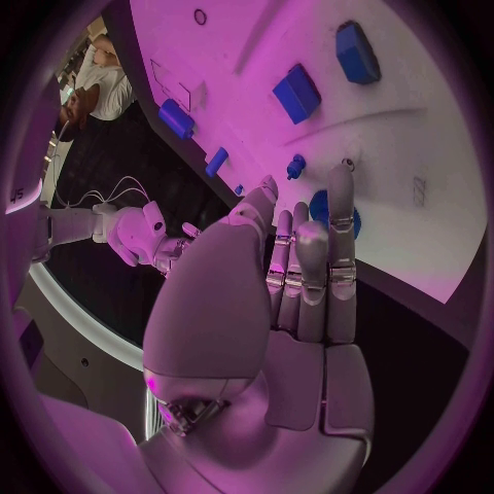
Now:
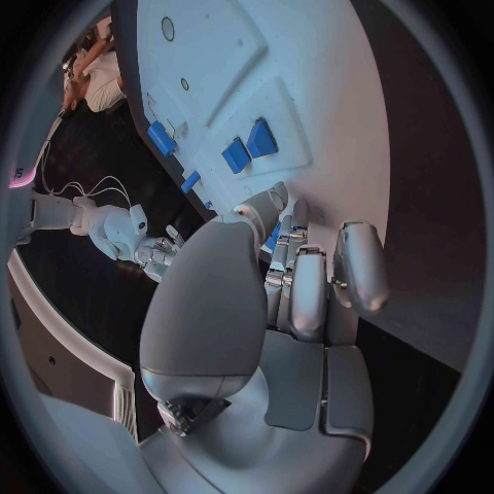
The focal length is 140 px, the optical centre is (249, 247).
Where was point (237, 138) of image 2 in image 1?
[295, 67]
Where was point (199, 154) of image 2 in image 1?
[225, 123]
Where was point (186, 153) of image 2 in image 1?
[208, 130]
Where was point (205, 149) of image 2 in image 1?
[234, 112]
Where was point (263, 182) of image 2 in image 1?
[332, 142]
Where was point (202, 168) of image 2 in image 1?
[230, 141]
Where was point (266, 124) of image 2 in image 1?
[354, 35]
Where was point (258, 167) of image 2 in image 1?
[332, 114]
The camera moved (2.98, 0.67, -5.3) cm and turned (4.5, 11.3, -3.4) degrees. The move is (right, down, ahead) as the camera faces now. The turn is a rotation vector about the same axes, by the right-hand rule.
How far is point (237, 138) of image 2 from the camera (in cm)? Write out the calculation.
Same point in image 1: (295, 67)
Lens distortion: too large to triangulate
Depth by eye ≈ 11.3 cm
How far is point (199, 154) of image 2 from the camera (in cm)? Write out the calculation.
Same point in image 1: (225, 123)
Lens distortion: too large to triangulate
Depth by eye ≈ 20.3 cm
